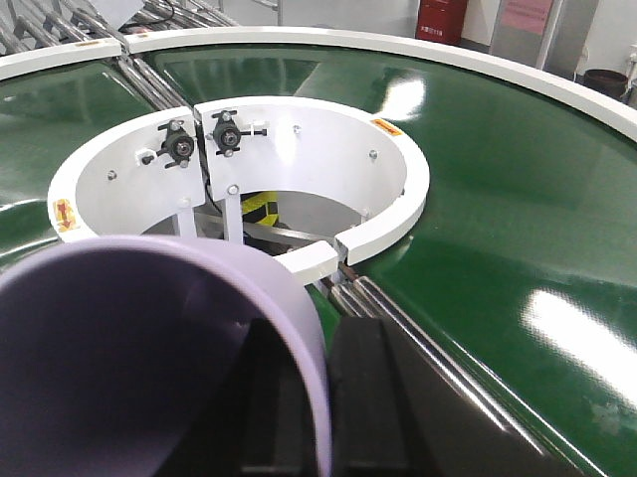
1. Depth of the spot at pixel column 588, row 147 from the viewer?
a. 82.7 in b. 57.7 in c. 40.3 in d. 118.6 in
c. 40.3 in
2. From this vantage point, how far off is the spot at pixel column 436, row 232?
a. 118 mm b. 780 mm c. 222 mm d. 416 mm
b. 780 mm
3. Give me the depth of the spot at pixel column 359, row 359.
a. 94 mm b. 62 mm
a. 94 mm
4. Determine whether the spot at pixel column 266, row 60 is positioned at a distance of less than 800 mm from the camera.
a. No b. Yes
a. No
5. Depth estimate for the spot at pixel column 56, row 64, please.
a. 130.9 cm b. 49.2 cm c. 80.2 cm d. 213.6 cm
a. 130.9 cm
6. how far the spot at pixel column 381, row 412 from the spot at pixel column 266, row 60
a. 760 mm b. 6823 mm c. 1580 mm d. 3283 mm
c. 1580 mm
